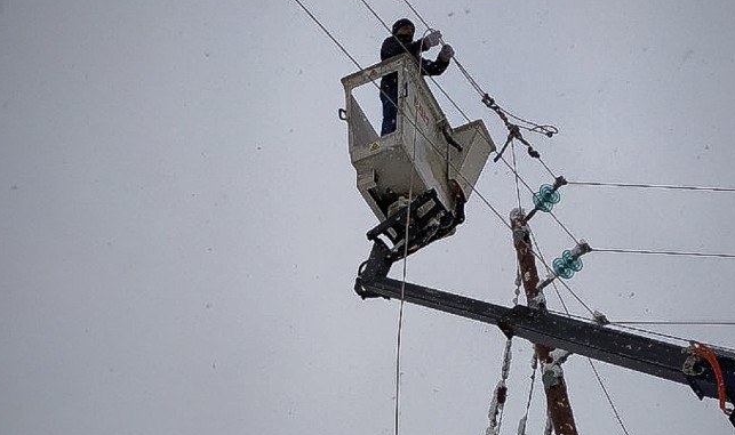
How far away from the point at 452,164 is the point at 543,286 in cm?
198

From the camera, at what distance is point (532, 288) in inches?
332

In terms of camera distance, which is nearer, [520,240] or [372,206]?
[372,206]

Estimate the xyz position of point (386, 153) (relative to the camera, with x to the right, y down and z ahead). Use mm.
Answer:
(175, -564, 6394)

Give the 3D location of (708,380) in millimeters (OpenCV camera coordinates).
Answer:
(2136, 1024, 4459)

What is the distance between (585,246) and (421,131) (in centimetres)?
227

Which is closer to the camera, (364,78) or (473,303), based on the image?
(473,303)

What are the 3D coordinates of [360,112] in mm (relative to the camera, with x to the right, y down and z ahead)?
(-60, -1014, 7023)

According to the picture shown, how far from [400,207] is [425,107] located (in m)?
1.06

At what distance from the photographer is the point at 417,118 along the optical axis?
668 cm

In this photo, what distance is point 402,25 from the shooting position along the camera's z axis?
24.4 ft

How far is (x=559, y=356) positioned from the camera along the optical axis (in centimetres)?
760

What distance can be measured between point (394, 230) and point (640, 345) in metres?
2.54

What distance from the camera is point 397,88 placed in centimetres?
691

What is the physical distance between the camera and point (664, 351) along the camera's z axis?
4.60 m

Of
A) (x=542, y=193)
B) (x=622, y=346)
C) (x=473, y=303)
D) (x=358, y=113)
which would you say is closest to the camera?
(x=622, y=346)

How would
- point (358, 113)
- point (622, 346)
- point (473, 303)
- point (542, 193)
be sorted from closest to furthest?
point (622, 346) < point (473, 303) < point (358, 113) < point (542, 193)

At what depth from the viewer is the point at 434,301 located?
596cm

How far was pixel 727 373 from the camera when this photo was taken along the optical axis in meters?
4.40

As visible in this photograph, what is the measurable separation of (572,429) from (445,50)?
3.99m

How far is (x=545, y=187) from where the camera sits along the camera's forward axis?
347 inches

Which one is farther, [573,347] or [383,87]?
[383,87]

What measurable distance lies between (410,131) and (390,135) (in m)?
0.19
